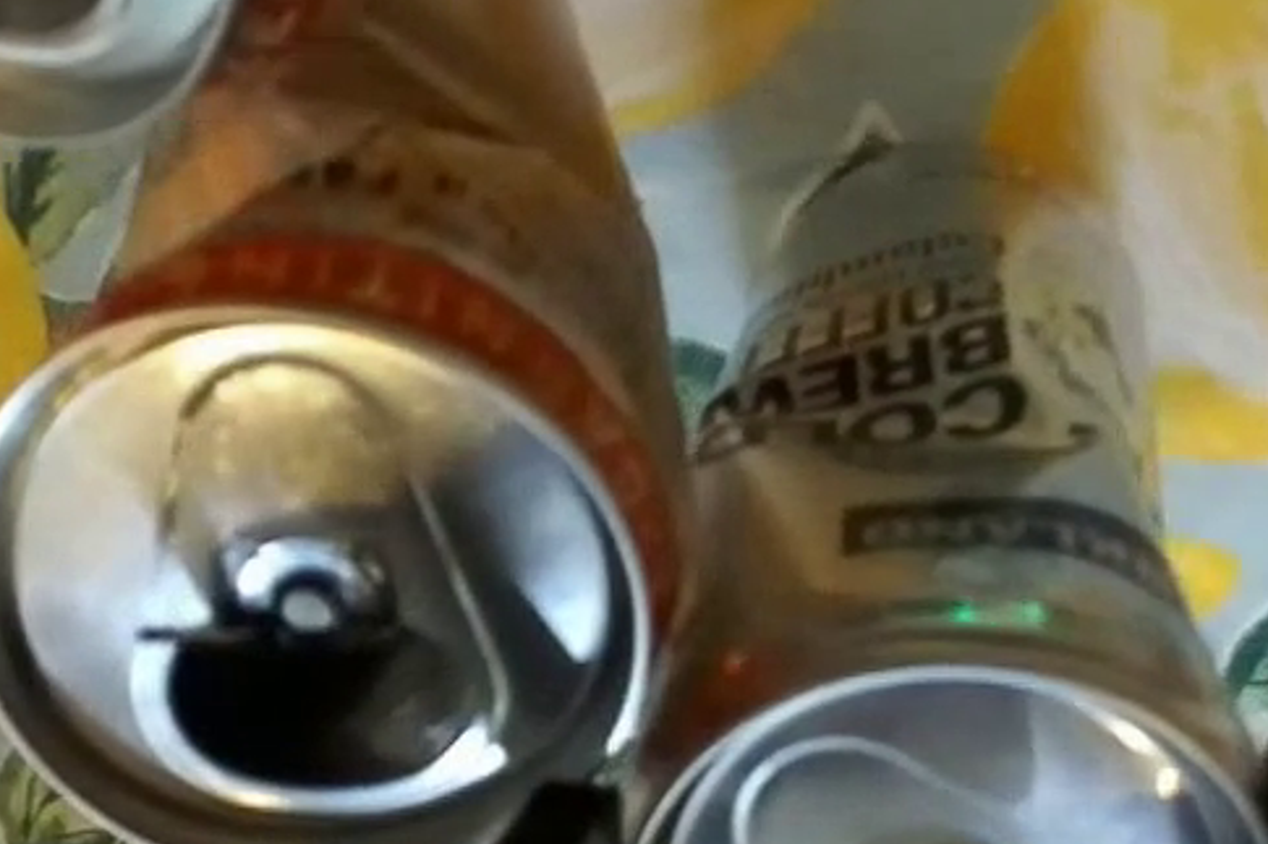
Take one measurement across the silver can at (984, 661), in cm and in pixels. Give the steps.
Physical size ≈ 4.5 cm
Edges: (654, 744), (1182, 612)
Apparent size = √((1182 - 654)² + (744 - 612)²) = 544 px
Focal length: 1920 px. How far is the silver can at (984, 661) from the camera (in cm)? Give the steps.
Distance from the camera = focal length · physical size / apparent size = 1920 · 4.5 / 544 = 15.9 cm
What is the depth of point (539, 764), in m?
0.16
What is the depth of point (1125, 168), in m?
0.28
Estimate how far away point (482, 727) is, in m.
0.15
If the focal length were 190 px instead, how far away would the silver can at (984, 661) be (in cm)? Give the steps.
Distance from the camera = focal length · physical size / apparent size = 190 · 4.5 / 544 = 1.6 cm
